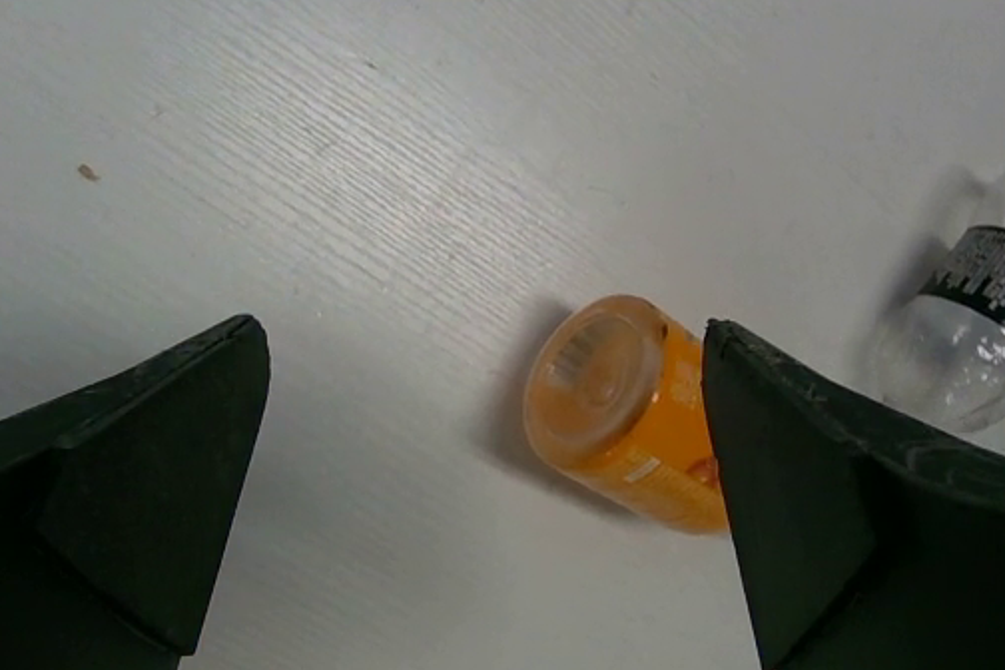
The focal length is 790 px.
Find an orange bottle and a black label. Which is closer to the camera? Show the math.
Orange bottle: at (615, 419), depth ≈ 23.9 cm
Black label: at (1000, 272), depth ≈ 32.2 cm
Comparison: 23.9 < 32.2
Closer: orange bottle
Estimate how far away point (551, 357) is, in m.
0.276
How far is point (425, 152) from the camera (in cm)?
28.9
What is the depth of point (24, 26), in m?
0.247
